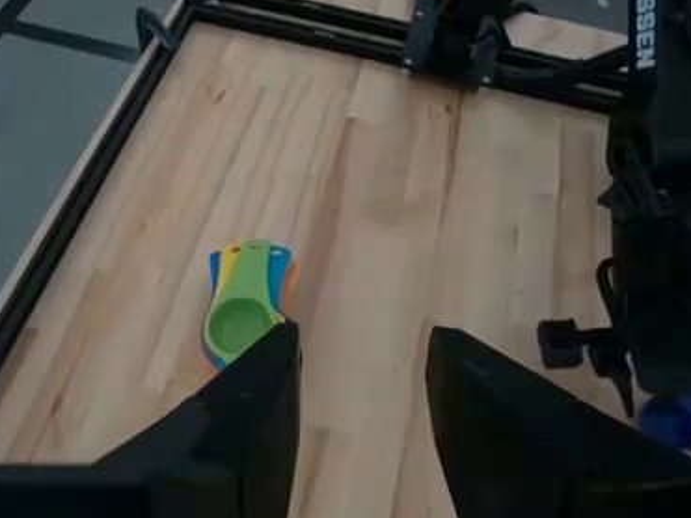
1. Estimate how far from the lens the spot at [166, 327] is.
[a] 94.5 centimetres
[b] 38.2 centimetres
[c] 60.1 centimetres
[c]
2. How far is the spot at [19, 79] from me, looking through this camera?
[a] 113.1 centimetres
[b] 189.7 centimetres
[b]
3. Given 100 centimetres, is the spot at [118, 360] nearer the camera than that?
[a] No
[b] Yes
[b]
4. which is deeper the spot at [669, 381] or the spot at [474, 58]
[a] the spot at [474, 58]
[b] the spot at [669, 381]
[a]
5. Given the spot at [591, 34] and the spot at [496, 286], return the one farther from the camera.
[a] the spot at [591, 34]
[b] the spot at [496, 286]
[a]
